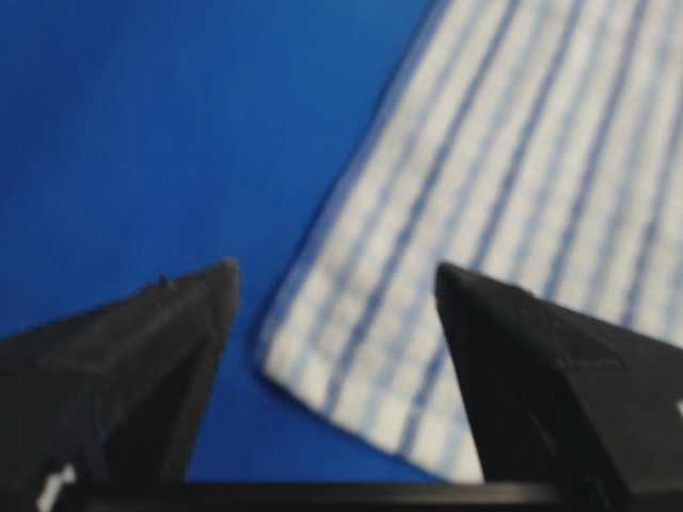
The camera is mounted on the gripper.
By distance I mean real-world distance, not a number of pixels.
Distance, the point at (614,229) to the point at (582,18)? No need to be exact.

10 cm

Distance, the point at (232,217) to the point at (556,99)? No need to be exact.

13 cm

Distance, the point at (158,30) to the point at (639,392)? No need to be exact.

25 cm

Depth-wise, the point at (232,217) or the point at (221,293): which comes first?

the point at (221,293)

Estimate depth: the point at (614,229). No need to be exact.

25 cm

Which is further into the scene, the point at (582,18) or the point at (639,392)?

the point at (582,18)

